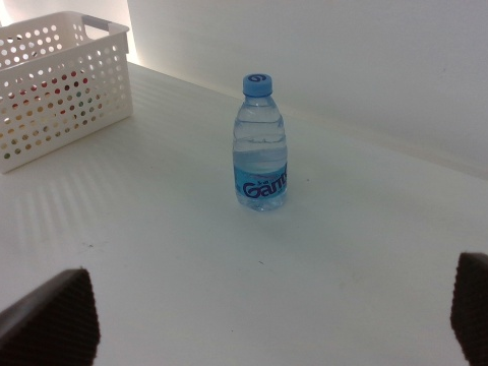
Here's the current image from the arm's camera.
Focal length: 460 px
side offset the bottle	0.006 metres left
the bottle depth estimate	0.509 metres
